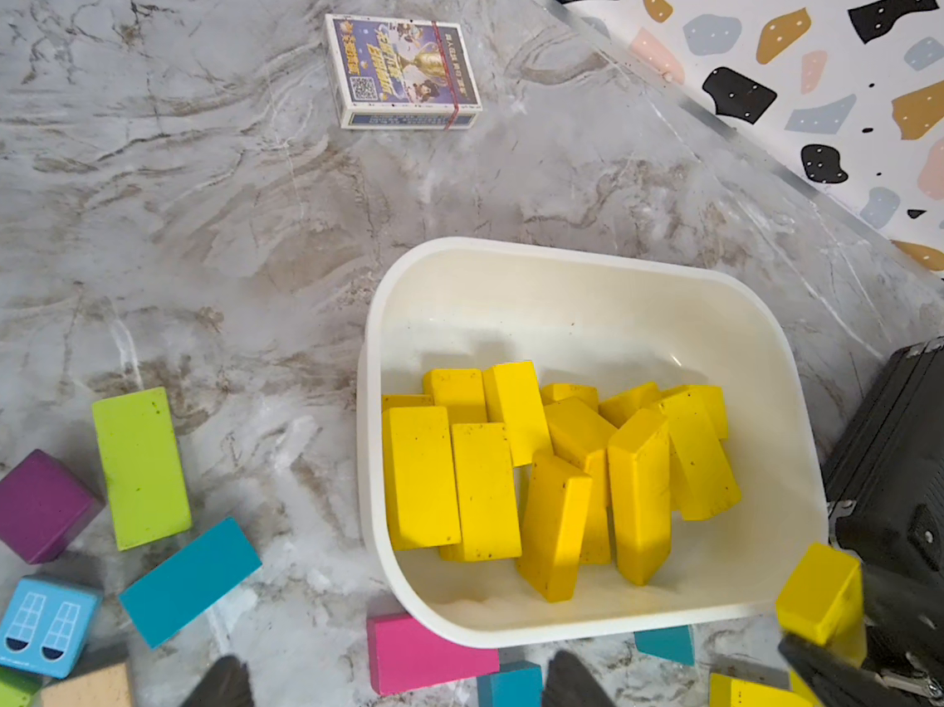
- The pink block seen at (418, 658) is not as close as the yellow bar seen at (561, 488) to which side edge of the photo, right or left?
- Right
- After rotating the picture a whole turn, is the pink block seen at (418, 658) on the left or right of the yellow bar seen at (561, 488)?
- Left
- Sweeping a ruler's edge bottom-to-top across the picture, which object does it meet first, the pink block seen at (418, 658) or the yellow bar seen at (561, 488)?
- The pink block
